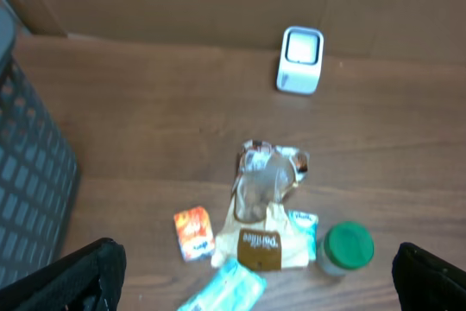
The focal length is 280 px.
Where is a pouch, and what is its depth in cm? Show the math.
Location: (261, 249)
Endpoints: (259, 269), (270, 144)
Size in pixels = √((270 − 259)² + (269 − 144)²) = 125 px
Real size ≈ 20.7 cm
Distance = focal length × real size / size in pixels = 280 × 20.7 / 125 = 46.4 cm
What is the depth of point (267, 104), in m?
0.621
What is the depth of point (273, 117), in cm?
60.4
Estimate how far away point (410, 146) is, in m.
0.592
